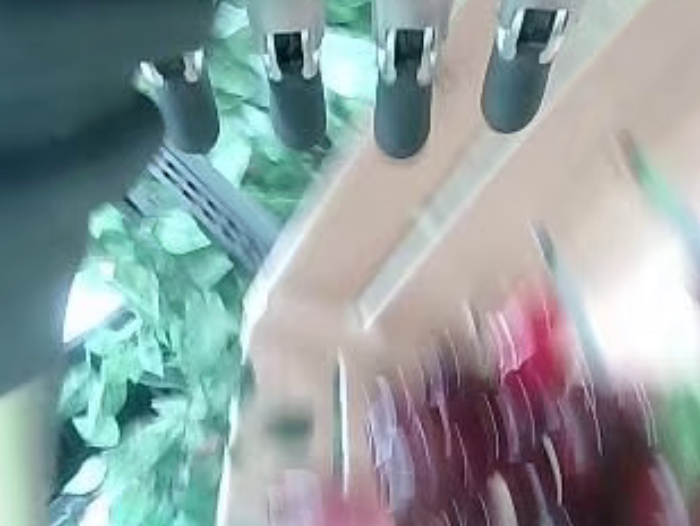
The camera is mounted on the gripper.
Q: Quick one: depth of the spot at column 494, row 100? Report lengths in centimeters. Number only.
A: 18.1
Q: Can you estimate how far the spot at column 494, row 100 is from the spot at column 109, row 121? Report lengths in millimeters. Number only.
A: 122
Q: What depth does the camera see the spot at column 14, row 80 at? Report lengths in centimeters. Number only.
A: 6.7
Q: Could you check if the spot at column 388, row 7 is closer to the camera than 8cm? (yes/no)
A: no
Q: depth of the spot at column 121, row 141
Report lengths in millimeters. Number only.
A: 81
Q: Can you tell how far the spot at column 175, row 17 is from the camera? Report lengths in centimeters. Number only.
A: 7.8
